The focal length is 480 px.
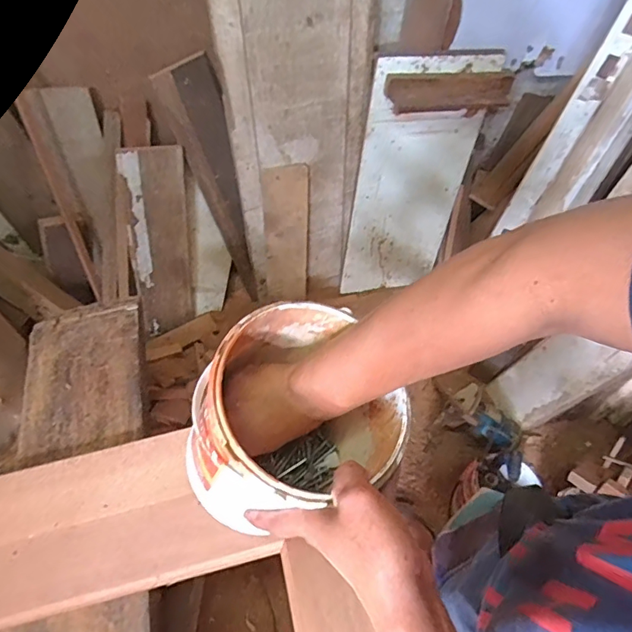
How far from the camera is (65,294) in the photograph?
4.838ft

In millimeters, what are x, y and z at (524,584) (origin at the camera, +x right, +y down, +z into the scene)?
(169, 218, 386)

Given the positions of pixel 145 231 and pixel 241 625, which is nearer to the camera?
pixel 241 625

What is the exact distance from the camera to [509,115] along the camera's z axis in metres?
1.75

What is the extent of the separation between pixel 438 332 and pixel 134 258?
52.94 inches

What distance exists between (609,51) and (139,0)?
1193mm

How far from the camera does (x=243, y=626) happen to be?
123.8cm

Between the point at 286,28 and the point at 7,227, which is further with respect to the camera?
the point at 7,227

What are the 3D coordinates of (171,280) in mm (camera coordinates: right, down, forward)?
(-485, -119, 1597)

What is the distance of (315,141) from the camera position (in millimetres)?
1394

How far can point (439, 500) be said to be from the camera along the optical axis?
1408 millimetres

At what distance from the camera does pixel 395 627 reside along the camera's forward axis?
296 mm

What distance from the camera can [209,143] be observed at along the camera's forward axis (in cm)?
139.8

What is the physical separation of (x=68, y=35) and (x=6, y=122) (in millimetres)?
279

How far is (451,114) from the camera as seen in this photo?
1.41 metres

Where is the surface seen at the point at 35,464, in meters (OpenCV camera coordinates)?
(-0.441, 0.233, 0.749)

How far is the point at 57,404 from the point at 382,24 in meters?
1.29

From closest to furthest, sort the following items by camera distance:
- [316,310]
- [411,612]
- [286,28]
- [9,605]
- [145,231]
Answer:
[411,612], [316,310], [9,605], [286,28], [145,231]

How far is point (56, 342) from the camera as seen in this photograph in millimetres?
875

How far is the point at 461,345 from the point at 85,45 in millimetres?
1396

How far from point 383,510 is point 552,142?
1342 millimetres

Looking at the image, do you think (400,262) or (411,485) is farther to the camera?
(400,262)

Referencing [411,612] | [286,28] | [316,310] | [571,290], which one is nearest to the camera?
[571,290]
